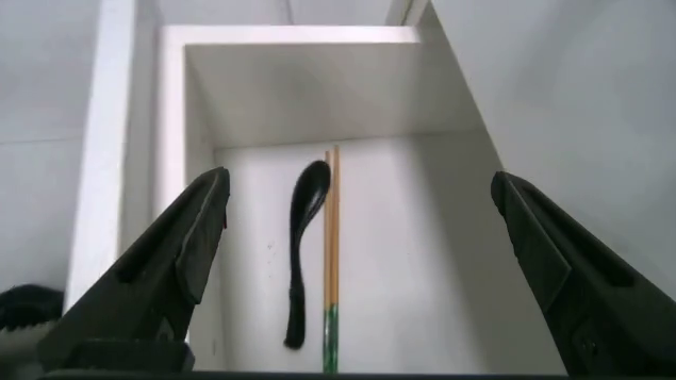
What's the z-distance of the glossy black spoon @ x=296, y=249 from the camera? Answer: 320 millimeters.
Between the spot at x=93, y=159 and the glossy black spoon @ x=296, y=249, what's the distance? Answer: 189 millimeters.
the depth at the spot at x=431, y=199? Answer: 354 millimeters.
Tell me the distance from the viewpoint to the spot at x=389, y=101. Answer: 345 millimeters.
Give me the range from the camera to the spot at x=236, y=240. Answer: 321 millimeters.
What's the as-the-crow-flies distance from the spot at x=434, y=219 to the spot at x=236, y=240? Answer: 193 millimeters.
